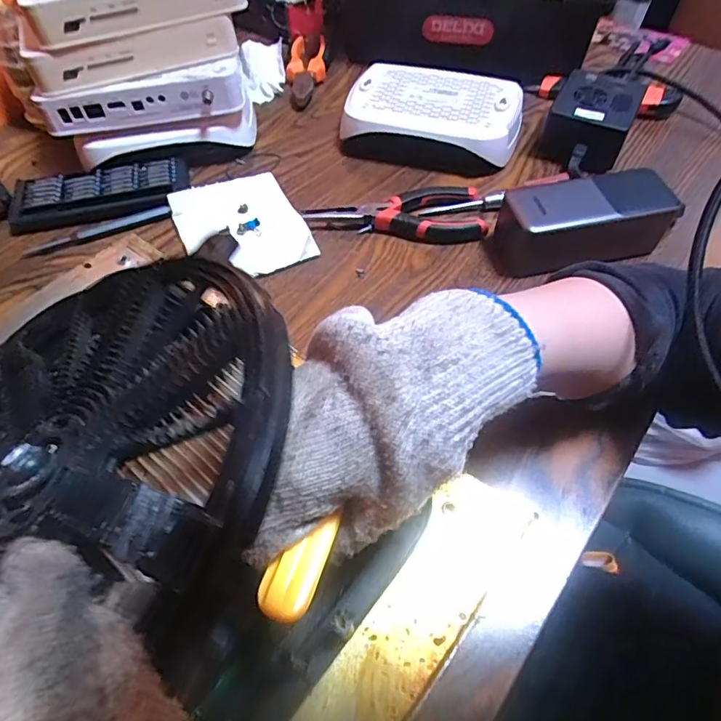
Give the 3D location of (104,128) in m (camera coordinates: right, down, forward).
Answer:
(-0.232, -0.210, 0.445)

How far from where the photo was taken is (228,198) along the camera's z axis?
1.495 feet

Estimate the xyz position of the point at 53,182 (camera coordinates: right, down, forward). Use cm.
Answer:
(-28.5, -16.6, 45.7)

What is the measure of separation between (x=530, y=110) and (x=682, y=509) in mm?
439

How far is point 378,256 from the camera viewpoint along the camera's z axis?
1.391 feet

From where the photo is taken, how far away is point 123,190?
1.496ft

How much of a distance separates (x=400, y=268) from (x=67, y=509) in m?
0.306

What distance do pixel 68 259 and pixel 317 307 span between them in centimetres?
22.3

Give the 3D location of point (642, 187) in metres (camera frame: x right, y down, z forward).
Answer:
(0.217, -0.134, 0.379)

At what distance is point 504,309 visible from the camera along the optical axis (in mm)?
193

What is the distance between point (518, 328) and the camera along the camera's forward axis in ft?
0.624

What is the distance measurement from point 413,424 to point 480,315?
0.051 m

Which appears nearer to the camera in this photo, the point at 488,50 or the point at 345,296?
the point at 345,296

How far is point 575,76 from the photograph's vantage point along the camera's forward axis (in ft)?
1.503

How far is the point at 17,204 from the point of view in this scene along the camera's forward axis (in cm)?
44.5

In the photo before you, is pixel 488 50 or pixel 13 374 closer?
pixel 13 374

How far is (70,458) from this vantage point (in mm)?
196

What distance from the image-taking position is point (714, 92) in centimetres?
53.2

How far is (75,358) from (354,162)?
345mm

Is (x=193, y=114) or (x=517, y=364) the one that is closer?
(x=517, y=364)

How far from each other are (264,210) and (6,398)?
0.270 meters

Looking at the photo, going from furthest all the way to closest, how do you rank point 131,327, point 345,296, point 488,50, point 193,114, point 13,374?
point 488,50 → point 193,114 → point 345,296 → point 13,374 → point 131,327

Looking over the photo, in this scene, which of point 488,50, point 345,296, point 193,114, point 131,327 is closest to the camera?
point 131,327
